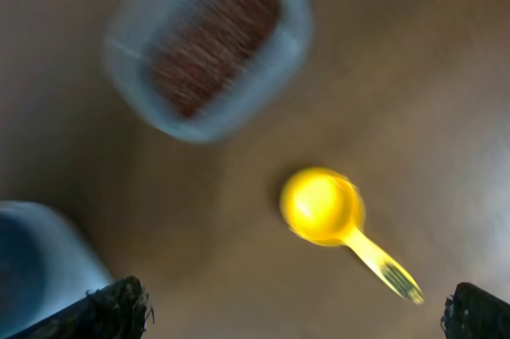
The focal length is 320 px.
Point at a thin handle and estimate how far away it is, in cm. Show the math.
Position in the image: (378, 261)
Edges: (350, 234), (423, 302)
Apparent span = sqrt((423 - 350)**2 + (302 - 234)**2) = 100 px
Real span ~ 9.2 cm
Distance = focal length * real span / apparent span = 320 * 9.2 / 100 = 29.4 cm
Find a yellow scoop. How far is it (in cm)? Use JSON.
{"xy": [320, 201], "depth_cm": 31.1}
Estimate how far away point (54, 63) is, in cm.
37.4
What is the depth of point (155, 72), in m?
0.293
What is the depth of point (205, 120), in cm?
26.4
